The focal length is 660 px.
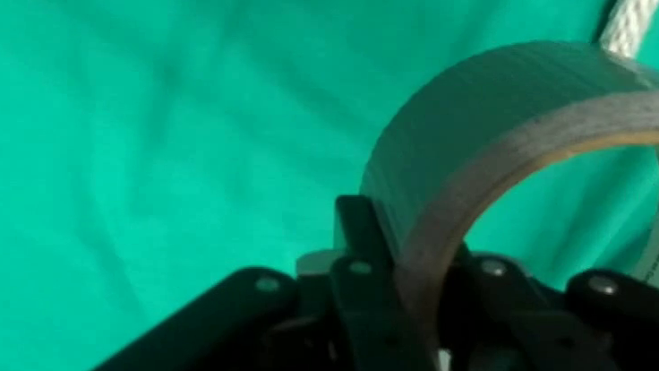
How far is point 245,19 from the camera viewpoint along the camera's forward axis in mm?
301

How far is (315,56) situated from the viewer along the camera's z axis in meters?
0.32

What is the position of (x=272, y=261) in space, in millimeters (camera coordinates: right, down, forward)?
(-33, 44, 382)

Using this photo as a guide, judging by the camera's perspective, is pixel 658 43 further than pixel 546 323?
Yes

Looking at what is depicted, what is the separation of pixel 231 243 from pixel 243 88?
3.80 inches

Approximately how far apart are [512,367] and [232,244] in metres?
0.28

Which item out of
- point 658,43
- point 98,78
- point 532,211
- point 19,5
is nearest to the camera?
point 19,5

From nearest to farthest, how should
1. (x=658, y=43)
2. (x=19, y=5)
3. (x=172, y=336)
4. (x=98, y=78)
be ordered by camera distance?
(x=172, y=336), (x=19, y=5), (x=98, y=78), (x=658, y=43)

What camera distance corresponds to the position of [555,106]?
0.13 metres

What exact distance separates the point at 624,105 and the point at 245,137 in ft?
0.76

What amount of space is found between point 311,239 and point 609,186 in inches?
6.51

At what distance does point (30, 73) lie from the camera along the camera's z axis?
0.985 ft

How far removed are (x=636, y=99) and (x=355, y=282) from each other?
0.06 metres

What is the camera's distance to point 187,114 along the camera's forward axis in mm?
324

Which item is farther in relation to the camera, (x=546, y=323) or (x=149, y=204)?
(x=149, y=204)

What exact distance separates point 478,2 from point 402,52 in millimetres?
41

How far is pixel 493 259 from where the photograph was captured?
0.448 ft

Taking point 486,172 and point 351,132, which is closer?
point 486,172

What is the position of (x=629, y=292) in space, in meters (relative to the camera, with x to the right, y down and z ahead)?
(0.053, 0.019, 0.124)

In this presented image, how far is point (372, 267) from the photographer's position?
4.95 inches

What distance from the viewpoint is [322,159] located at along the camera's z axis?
34.9 centimetres

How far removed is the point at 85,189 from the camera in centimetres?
34.0

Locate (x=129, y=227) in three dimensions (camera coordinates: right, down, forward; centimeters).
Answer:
(-11.1, 2.3, 35.6)
